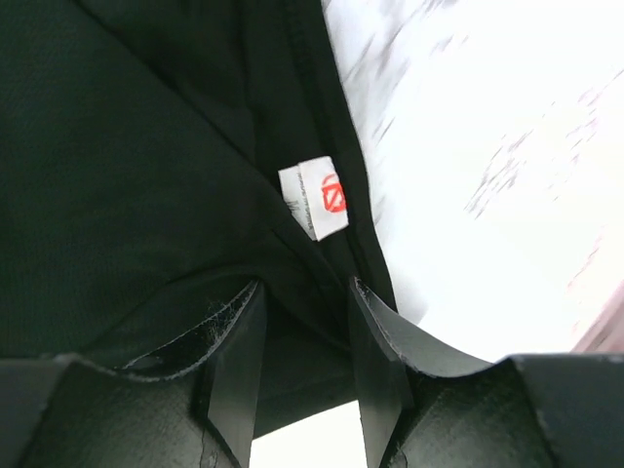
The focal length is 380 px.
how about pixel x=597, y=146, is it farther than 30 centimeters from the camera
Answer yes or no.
no
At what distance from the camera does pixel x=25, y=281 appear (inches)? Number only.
4.6
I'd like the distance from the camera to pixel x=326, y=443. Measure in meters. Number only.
0.197
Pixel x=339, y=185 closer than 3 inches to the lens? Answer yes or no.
no
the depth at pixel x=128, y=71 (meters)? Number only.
0.112
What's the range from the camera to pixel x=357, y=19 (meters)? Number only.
0.131
